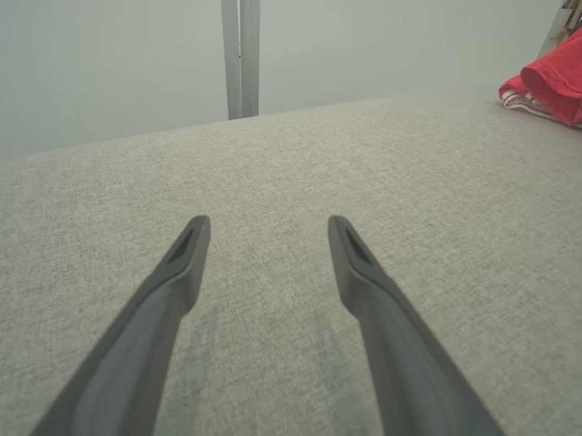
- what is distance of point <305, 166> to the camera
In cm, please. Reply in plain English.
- Point <305, 166> sits 22 cm from the camera.
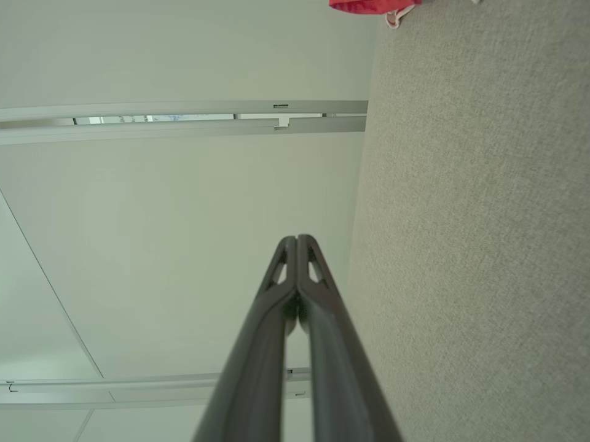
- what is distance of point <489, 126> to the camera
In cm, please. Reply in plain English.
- Point <489, 126> sits 18 cm from the camera.
